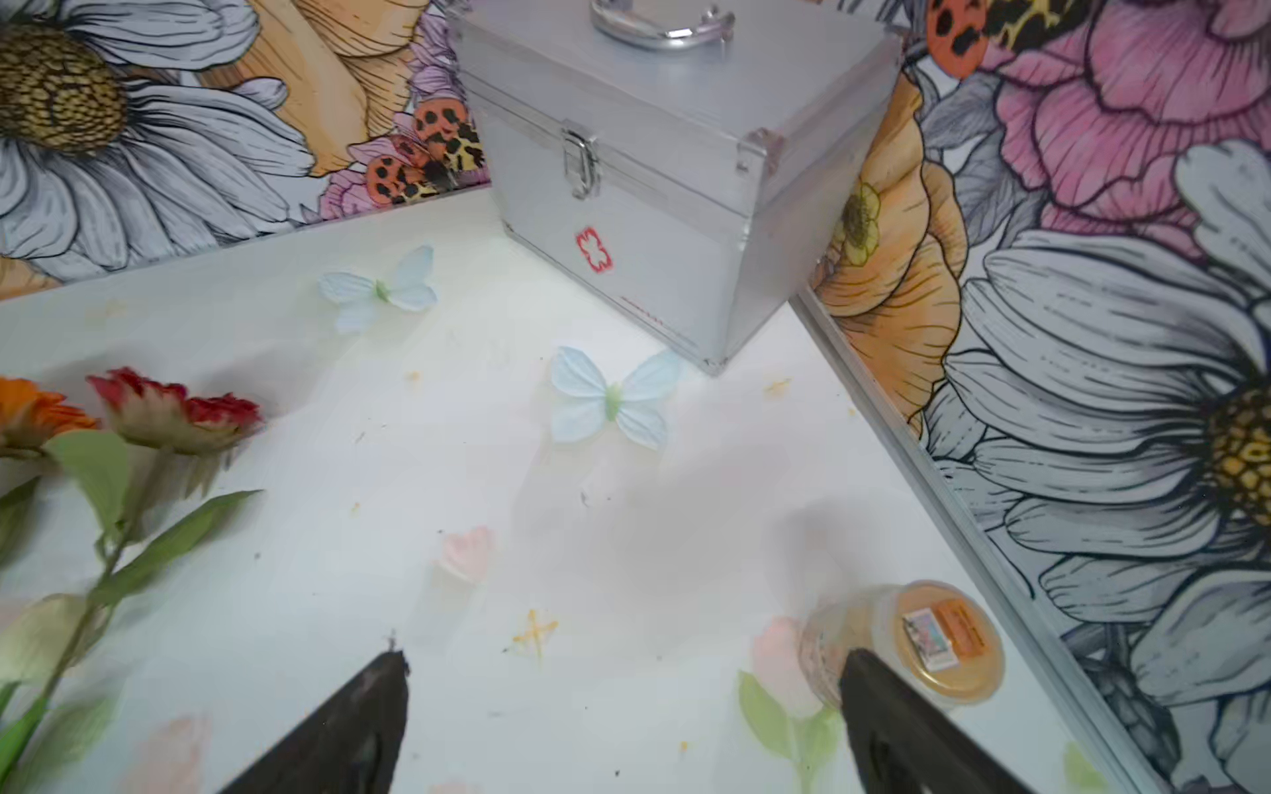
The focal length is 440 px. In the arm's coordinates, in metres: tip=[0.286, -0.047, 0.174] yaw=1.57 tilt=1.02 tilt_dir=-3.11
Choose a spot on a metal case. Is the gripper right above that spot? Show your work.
Metal case: pixel (677, 163)
Spot straight below the gripper: (643, 693)
Offset right in the picture ≈ 0.026 m
Offset up in the picture ≈ 0.228 m
Picture right, in the arm's axes = (cos(yaw), sin(yaw)) = (cos(1.57), sin(1.57)) = (0.001, 1.000)
Picture up, in the arm's axes = (-sin(yaw), cos(yaw)) = (-1.000, 0.001)
Move = offset right × picture right + offset up × picture up = 0.026 × (0.001, 1.000) + 0.228 × (-1.000, 0.001) = (-0.228, 0.026) m
New position = tip + move = (0.286, -0.047) + (-0.228, 0.026) = (0.058, -0.021) m
Length of the move = √((-0.228)² + 0.026²) = 0.229 m
Lined up (within 0.02 m)? 0.229 ≥ 0.02, so no
